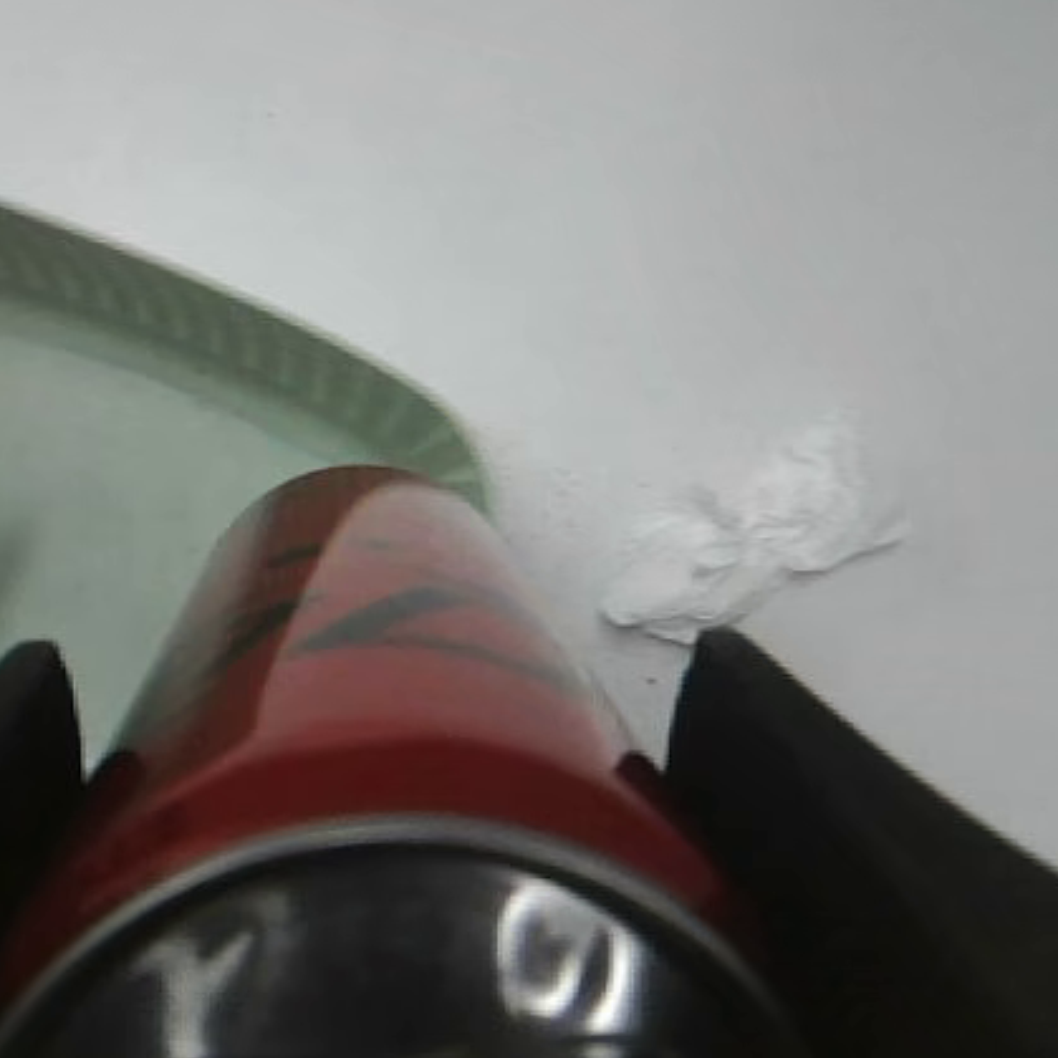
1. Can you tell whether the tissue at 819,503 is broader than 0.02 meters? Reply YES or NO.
YES
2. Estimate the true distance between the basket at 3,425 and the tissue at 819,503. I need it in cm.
25.7 centimeters
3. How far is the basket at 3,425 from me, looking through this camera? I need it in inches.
15.6 inches
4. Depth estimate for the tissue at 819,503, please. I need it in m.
0.383 meters
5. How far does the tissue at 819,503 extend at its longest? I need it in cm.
9.9 centimeters
